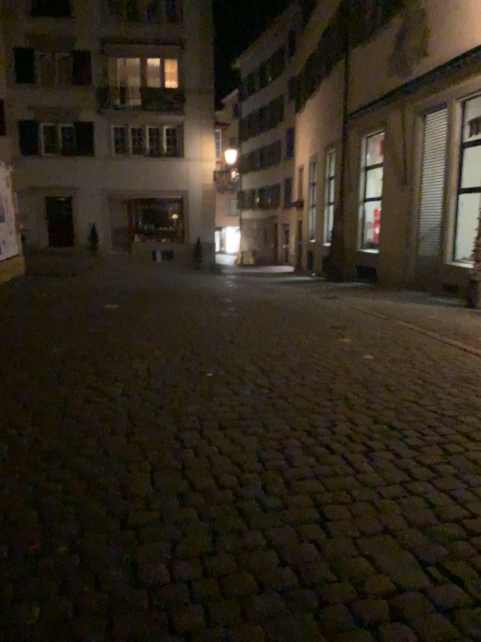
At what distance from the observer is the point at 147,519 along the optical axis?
95.5 inches

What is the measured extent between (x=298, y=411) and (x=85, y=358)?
2151 millimetres

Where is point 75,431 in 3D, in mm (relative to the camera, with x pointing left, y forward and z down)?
(1045, 3410, 746)

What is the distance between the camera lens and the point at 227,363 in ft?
16.4

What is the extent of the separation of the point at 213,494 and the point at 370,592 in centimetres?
94

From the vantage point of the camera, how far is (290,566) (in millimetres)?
2104

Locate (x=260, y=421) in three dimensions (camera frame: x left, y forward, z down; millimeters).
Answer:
(-144, 3672, 734)

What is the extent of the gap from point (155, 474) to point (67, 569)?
2.79 feet

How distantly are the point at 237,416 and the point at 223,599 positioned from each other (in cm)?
186

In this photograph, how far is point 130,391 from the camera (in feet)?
13.7

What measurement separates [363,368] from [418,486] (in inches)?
85.9

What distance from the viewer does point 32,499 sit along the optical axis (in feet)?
8.52

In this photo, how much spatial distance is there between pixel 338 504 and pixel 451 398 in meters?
2.01

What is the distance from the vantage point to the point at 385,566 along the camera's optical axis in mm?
2123

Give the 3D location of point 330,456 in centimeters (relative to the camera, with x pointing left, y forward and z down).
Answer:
(-53, 313, 83)

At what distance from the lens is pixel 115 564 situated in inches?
82.3

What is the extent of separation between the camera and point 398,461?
10.1ft

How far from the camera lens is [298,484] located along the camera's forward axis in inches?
110
